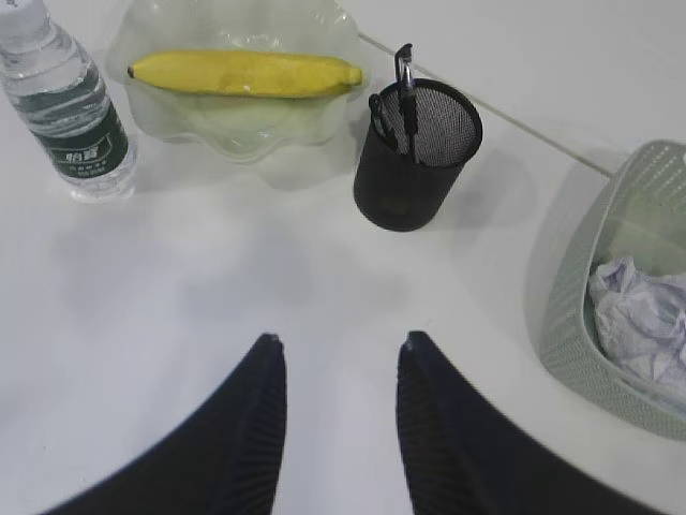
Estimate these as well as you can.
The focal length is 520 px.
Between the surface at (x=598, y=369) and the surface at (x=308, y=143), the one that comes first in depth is the surface at (x=598, y=369).
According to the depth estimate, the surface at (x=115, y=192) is 0.439 meters from the camera.
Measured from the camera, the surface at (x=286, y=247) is 0.435 meters away.
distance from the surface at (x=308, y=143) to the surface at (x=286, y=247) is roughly 0.107 meters
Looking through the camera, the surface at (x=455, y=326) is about 0.421 meters away.
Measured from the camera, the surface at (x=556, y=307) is 0.385 meters away.
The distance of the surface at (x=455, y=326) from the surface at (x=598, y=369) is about 0.112 meters.
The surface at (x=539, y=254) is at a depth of 0.459 meters.
